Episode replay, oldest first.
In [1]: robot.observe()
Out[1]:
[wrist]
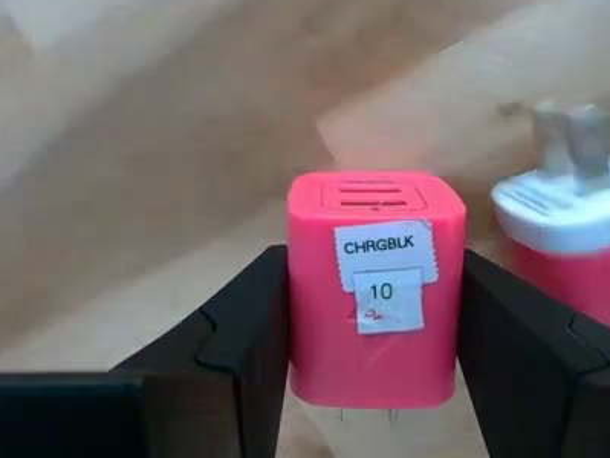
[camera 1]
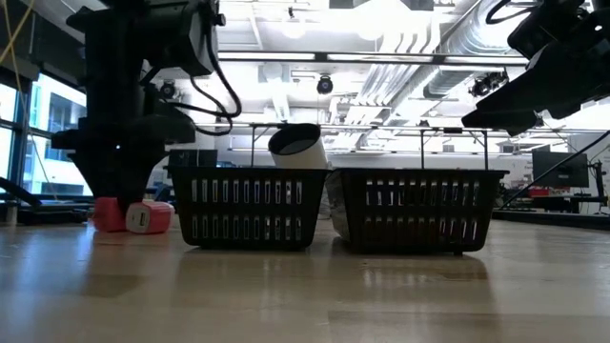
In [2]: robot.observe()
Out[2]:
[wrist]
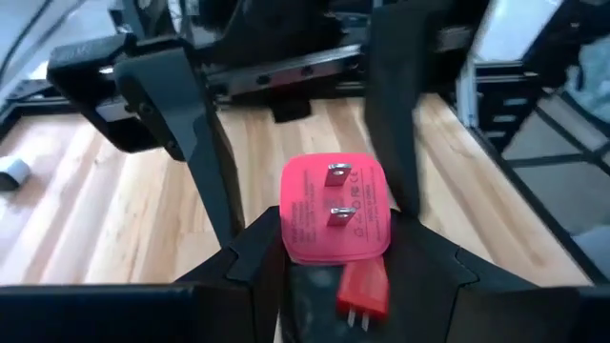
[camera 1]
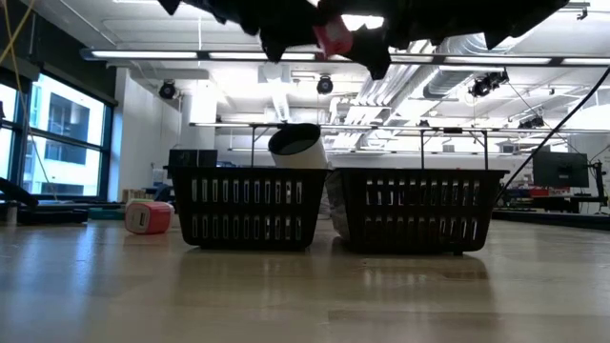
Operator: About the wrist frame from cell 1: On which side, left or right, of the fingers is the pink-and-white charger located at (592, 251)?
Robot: Should be right.
